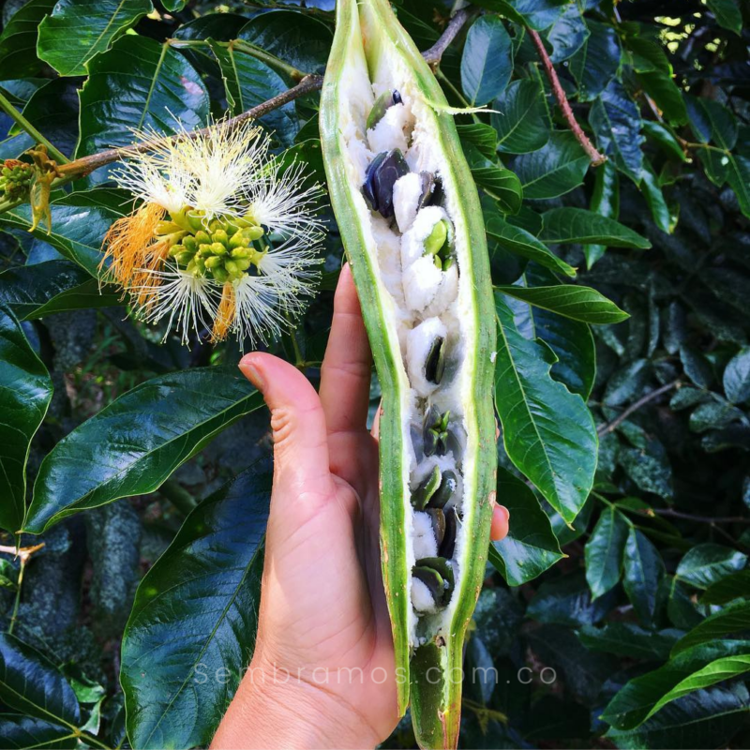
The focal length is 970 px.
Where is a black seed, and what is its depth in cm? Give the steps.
Pixel: (383, 180)
Endpoints: (375, 210), (394, 148)
Size in pixels = √((394 - 375)² + (210 - 148)²) = 65 px
Physical size ≈ 2.9 cm
Depth = focal length × physical size / size in pixels = 970 × 2.9 / 65 = 43.3 cm
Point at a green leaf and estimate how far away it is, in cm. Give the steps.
Pixel: (137, 441)
Endpoints: (26, 517), (244, 379)
Size in pixels = √((244 - 26)² + (517 - 379)²) = 258 px
Physical size ≈ 11.5 cm
Depth = focal length × physical size / size in pixels = 970 × 11.5 / 258 = 43.2 cm
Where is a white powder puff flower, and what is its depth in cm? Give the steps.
Pixel: (217, 233)
Endpoints: (140, 147), (292, 323)
Size in pixels = √((292 - 140)² + (323 - 147)²) = 233 px
Physical size ≈ 10.7 cm
Depth = focal length × physical size / size in pixels = 970 × 10.7 / 233 = 44.5 cm
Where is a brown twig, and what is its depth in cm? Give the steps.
Pixel: (230, 124)
Endpoints: (63, 174), (322, 84)
Size in pixels = √((322 - 63)² + (174 - 84)²) = 274 px
Physical size ≈ 12.1 cm
Depth = focal length × physical size / size in pixels = 970 × 12.1 / 274 = 42.8 cm
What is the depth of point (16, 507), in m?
0.419
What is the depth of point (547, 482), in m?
0.449
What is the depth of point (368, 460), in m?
0.500
